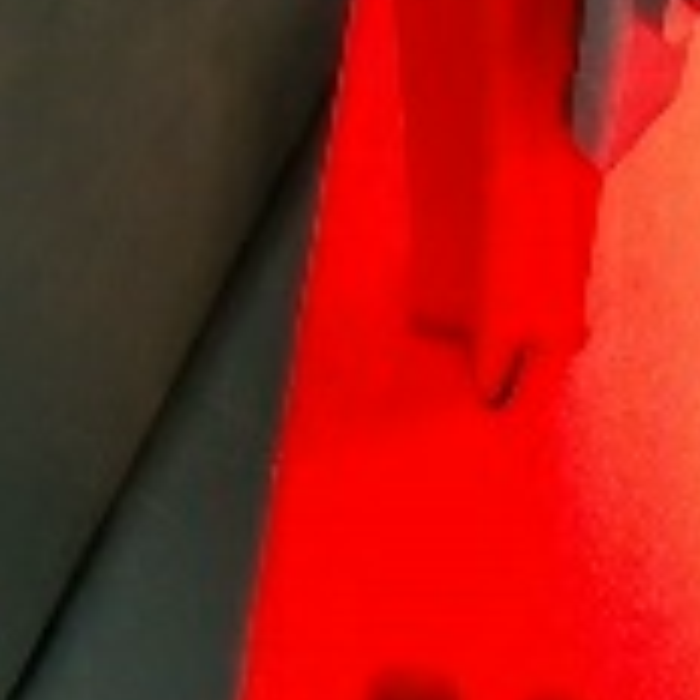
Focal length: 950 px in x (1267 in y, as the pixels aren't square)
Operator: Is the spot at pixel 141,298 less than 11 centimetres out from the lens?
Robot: No
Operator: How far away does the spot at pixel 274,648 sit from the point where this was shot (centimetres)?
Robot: ~17.9 centimetres
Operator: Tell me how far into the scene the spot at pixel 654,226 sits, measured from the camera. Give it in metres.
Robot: ~0.207 metres
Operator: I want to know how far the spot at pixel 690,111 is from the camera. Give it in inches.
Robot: ~8.6 inches
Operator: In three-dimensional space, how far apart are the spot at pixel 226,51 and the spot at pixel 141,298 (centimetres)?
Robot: ~5.8 centimetres
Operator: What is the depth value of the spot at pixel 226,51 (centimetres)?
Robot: ~26.5 centimetres
